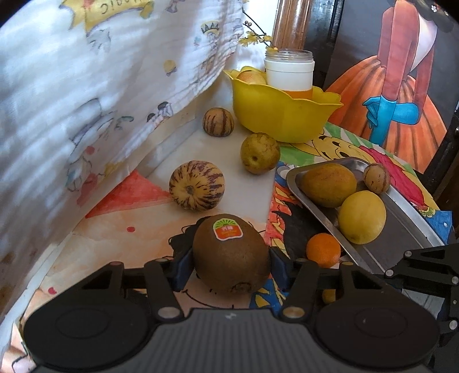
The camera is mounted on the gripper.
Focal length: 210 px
Which is it in the photo: is the orange located at (x=322, y=246) to the left or to the right of the kiwi?
[1] right
[2] left
[1] right
Which way must the cartoon-printed cloth located at (x=93, y=74) move to reach the yellow bowl located at (x=262, y=108), left or right?
[1] right
[2] left
[1] right
In the picture, is the metal tray located at (x=407, y=231) further left or further right than the orange located at (x=322, y=246)?
[1] right
[2] left
[1] right
Is the width of the kiwi too great for fingers that open to 2.1 cm?
[1] Yes
[2] No
[1] Yes
Starting from the yellow bowl located at (x=262, y=108), which way in the image do you go to reach the kiwi: up or down?
[1] up
[2] down
[2] down
Image-space vertical direction needed to move the cartoon-printed cloth located at (x=93, y=74) onto the kiwi: up or down?
[1] down
[2] up
[1] down
Judging by depth from the camera, is the yellow bowl located at (x=262, y=108) farther or closer than the kiwi?
[1] closer
[2] farther
[2] farther
